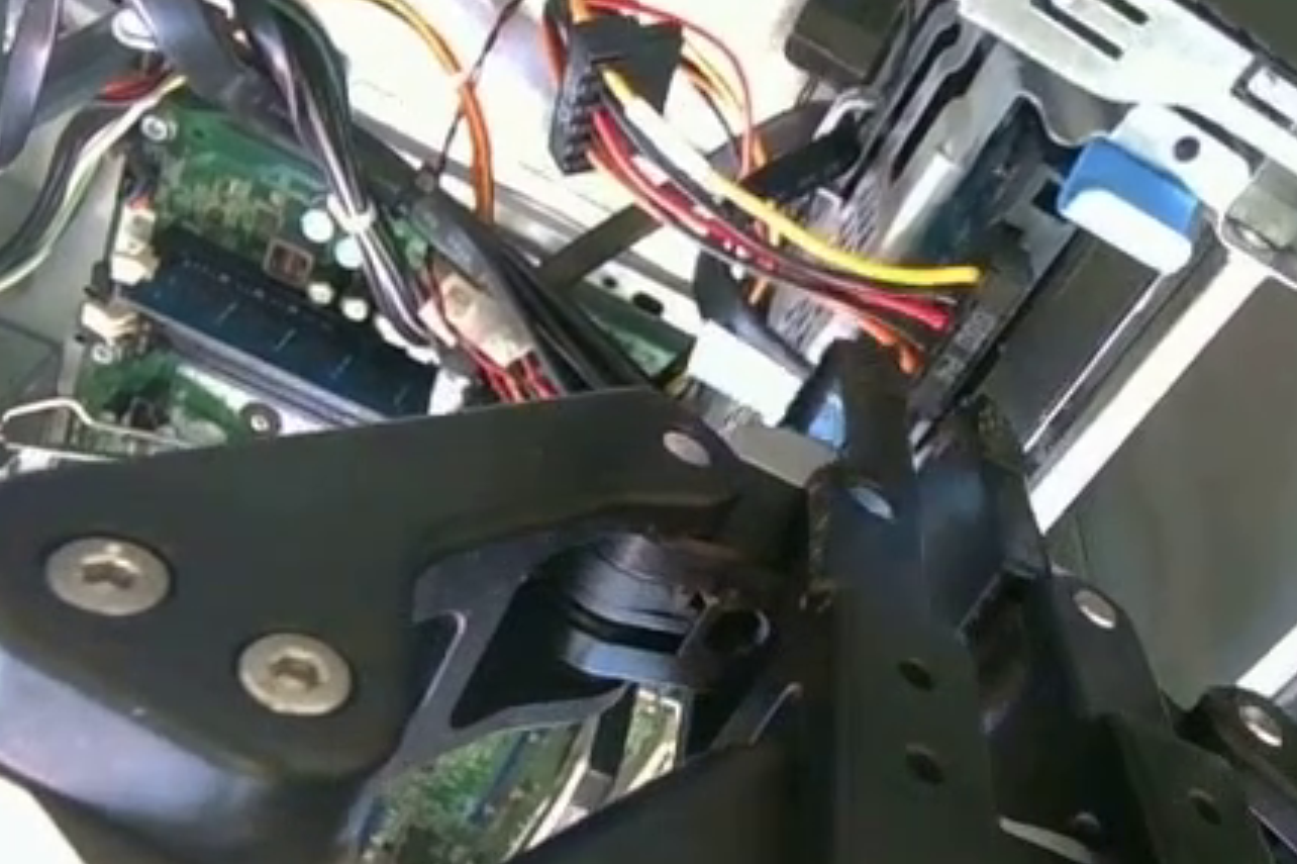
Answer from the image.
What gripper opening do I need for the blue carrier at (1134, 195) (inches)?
0.4 in

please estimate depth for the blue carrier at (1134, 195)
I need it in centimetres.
14.2 cm

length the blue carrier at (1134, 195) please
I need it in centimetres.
1.7 cm

